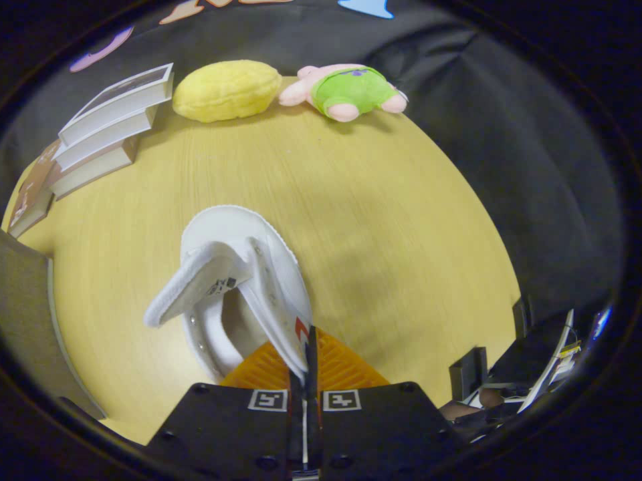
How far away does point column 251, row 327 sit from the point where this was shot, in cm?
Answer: I'd say 16cm.
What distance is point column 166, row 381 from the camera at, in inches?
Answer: Around 5in.
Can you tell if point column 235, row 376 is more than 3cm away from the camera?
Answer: Yes.
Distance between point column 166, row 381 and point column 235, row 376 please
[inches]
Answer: Somewhere around 5in.
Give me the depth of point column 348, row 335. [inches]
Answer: Somewhere near 7in.
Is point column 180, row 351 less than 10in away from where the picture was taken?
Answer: Yes.
